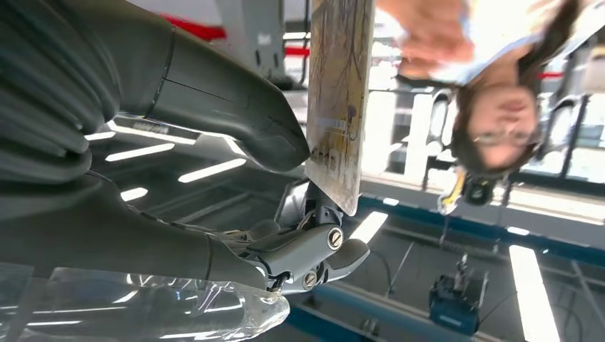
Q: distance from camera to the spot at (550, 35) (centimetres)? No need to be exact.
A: 69 centimetres
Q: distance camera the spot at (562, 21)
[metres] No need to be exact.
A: 0.66 metres
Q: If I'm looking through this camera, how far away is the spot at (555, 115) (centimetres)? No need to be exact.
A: 157 centimetres
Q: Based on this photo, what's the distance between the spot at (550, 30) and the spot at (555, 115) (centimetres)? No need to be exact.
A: 116 centimetres
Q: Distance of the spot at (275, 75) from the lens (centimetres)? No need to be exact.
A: 109 centimetres
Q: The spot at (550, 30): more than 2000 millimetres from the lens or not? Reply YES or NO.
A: NO
